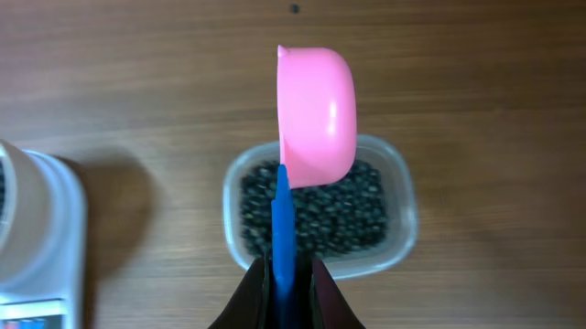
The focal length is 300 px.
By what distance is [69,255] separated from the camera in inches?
11.79

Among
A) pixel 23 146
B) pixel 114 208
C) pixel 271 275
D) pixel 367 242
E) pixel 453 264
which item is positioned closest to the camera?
pixel 271 275

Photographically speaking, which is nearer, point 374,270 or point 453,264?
point 374,270

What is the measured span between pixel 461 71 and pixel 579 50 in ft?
0.459

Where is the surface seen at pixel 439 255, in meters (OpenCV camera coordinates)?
(0.155, 0.095, 0.304)

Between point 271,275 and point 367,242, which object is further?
point 367,242

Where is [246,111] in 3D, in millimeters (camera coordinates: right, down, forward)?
(-51, -62, 351)

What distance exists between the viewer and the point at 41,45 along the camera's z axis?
387 millimetres

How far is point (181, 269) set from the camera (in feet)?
1.029

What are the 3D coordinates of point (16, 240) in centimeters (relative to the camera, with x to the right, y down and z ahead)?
(-22.5, 6.3, 24.2)

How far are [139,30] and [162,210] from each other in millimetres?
239

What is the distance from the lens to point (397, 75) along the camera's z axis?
352 millimetres

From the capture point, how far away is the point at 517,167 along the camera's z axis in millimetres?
321

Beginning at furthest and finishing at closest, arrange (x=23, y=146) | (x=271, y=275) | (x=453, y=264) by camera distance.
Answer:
(x=23, y=146) → (x=453, y=264) → (x=271, y=275)

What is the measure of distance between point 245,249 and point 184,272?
0.109 meters

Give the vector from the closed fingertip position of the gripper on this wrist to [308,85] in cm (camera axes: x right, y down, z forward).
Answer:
(0.8, -6.8, 3.1)

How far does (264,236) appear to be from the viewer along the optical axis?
256 mm

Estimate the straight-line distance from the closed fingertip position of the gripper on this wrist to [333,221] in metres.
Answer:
0.193

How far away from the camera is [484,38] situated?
0.358m

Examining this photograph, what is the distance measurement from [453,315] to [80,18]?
1.872 feet

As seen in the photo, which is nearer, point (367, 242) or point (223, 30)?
point (367, 242)

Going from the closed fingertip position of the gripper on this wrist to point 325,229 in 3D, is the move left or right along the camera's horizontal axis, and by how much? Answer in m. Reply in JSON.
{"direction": "right", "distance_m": 0.033}

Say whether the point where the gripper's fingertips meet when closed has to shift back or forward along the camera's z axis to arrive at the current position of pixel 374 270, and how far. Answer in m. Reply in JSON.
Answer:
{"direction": "forward", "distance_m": 0.146}

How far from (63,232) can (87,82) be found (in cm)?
18.8

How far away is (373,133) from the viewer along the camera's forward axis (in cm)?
33.7

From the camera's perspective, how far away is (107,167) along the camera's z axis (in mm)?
343

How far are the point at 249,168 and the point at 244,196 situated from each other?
26mm
